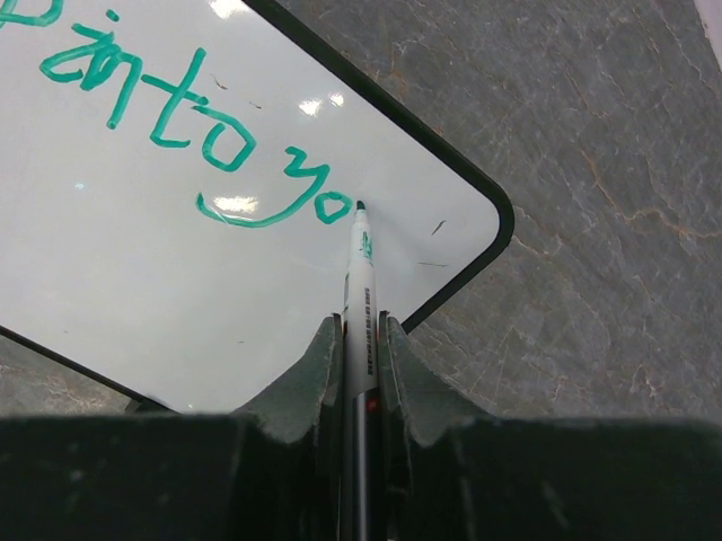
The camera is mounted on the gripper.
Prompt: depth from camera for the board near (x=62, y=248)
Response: 211 millimeters

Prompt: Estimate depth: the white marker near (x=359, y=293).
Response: 148 millimeters

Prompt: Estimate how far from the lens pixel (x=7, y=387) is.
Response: 269 millimeters

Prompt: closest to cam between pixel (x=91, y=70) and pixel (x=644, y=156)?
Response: pixel (x=91, y=70)

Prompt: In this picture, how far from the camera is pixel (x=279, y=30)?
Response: 154 millimeters

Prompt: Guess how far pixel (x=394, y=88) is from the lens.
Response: 337 millimeters

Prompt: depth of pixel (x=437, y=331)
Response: 358 millimeters

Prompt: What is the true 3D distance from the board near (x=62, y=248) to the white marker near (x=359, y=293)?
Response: 144 millimeters

